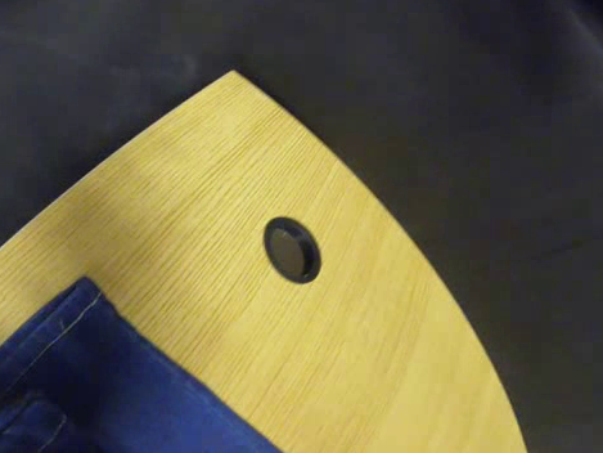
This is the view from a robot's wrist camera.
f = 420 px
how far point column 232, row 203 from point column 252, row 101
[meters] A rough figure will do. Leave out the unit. 0.17
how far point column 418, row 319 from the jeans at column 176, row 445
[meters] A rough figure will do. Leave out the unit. 0.34
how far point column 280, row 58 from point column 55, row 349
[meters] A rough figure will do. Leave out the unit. 0.39
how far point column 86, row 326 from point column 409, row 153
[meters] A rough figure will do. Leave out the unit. 0.37
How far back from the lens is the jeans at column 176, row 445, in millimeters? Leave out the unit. 206
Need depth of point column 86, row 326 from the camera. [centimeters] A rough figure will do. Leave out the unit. 20
